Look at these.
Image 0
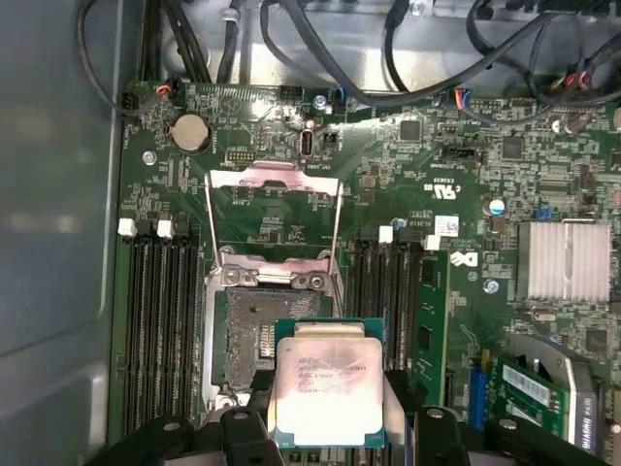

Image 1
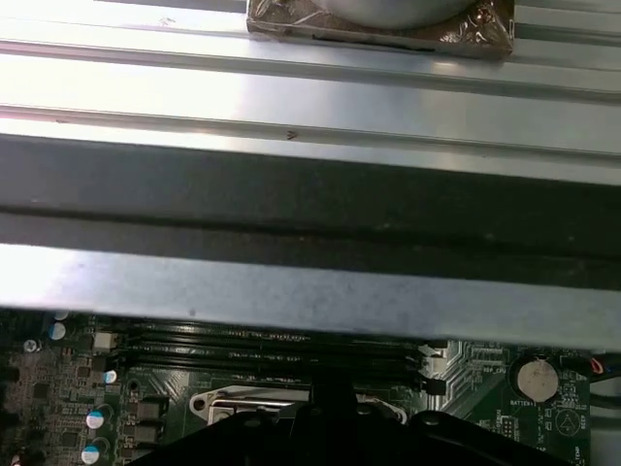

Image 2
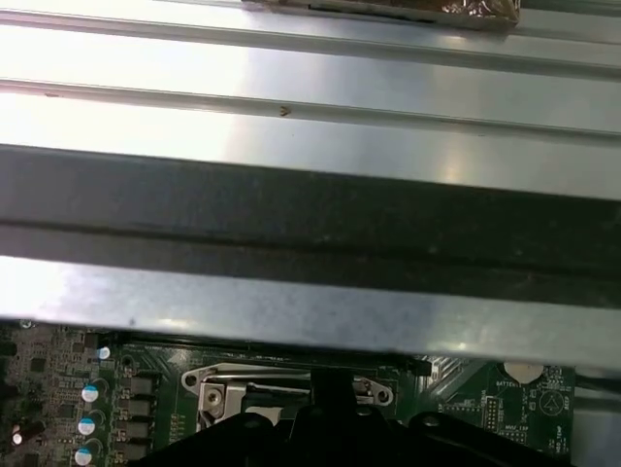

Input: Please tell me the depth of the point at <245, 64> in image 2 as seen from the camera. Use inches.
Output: 9 inches.
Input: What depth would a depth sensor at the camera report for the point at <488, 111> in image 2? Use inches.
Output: 9 inches.
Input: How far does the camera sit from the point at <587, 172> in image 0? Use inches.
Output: 8 inches.
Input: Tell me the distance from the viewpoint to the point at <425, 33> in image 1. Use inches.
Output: 9 inches.
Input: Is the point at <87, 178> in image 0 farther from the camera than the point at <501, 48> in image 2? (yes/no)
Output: No.
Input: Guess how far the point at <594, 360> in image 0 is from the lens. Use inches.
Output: 8 inches.
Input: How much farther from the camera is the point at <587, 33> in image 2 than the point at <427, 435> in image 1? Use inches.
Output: 5 inches.
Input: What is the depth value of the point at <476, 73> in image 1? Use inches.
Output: 9 inches.
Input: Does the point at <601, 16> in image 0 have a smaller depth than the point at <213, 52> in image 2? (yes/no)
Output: Yes.
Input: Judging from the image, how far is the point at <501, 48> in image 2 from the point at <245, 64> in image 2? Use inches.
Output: 6 inches.
